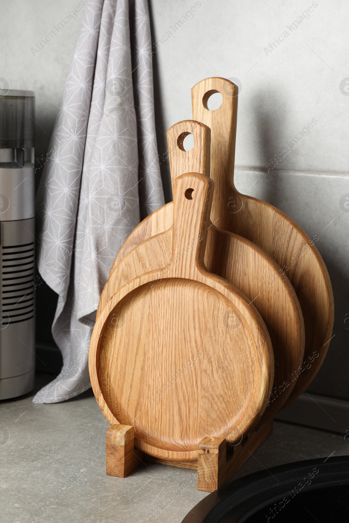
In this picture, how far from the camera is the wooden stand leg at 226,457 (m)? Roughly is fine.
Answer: 0.94 m from the camera.
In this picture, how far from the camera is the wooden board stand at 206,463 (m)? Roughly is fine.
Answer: 0.92 m from the camera.
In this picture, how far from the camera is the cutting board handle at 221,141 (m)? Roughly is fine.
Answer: 1.04 m from the camera.
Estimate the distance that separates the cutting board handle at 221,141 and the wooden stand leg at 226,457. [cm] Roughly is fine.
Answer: Straight line: 41 cm.
